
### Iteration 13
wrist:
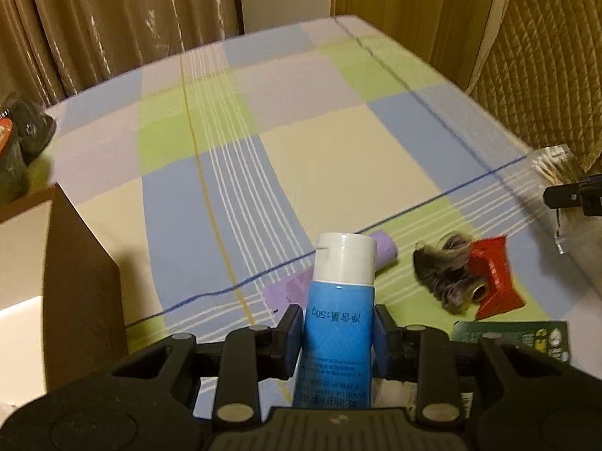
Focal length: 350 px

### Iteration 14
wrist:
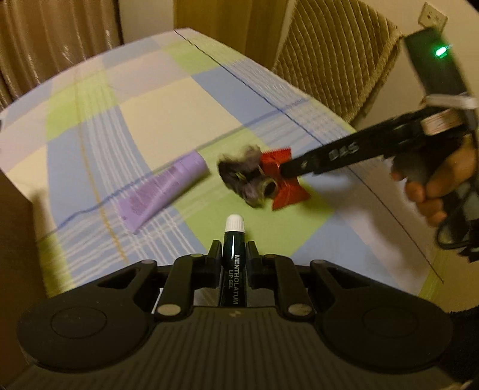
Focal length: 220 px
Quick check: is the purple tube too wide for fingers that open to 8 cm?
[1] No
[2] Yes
[1] No
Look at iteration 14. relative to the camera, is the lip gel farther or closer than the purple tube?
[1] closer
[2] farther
[1] closer
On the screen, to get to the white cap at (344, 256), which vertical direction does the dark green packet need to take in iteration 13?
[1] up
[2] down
[1] up
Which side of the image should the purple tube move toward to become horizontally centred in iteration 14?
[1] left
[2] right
[2] right
